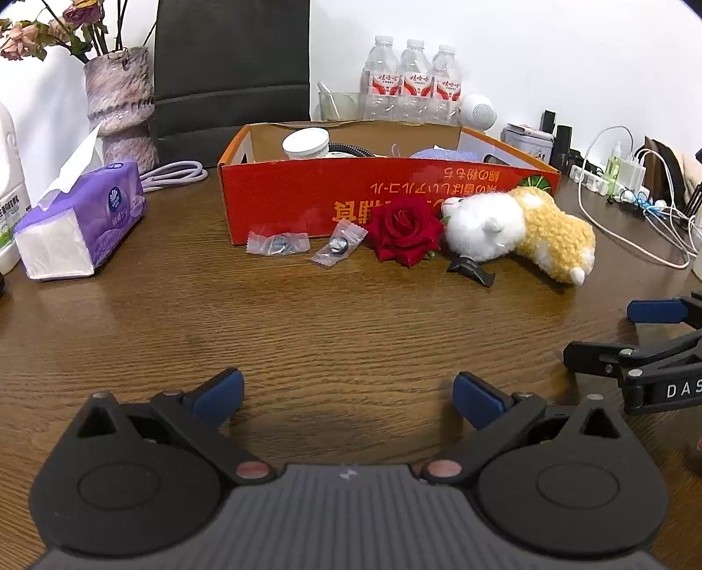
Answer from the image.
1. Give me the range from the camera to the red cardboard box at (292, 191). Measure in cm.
It's 24.2 cm away.
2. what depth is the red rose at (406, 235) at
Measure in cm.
Its depth is about 23.9 cm.
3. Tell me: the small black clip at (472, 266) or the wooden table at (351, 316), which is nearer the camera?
The wooden table is closest.
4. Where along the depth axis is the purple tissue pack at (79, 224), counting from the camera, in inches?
It's 7.7 in away.
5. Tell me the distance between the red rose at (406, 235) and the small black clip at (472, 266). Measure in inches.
About 2.2 in, straight-line.
